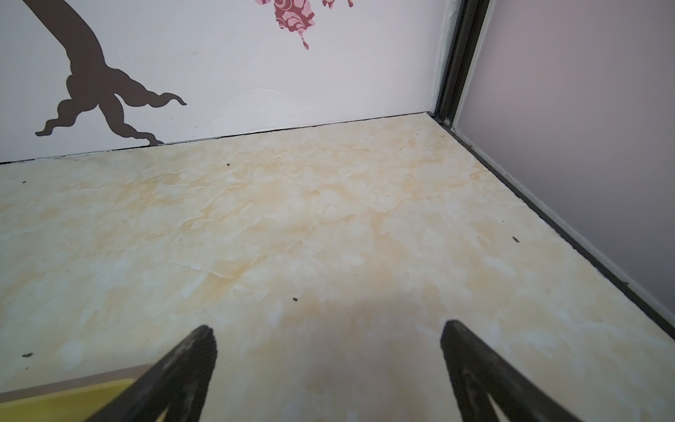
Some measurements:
camera to point (447,109) distance pls
18.2 in
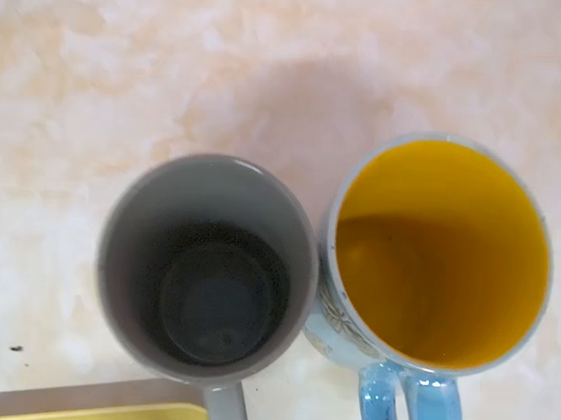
camera to point (100,340) distance pls
10.3 in
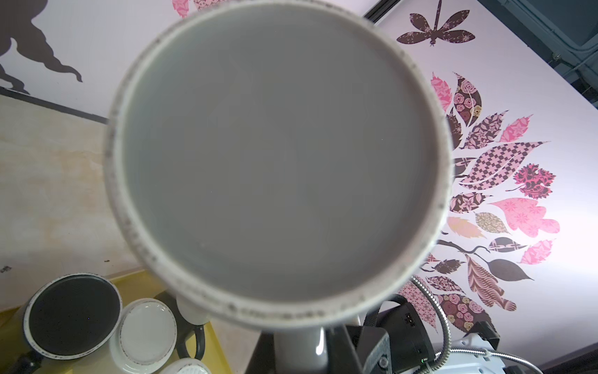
camera to point (197,362) distance pls
12.6 in
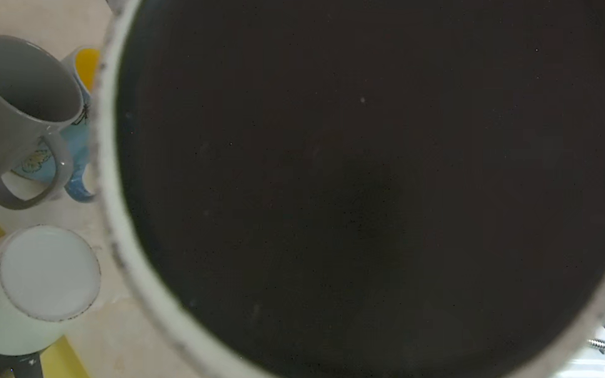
camera to point (54,30) distance pls
24.2 in
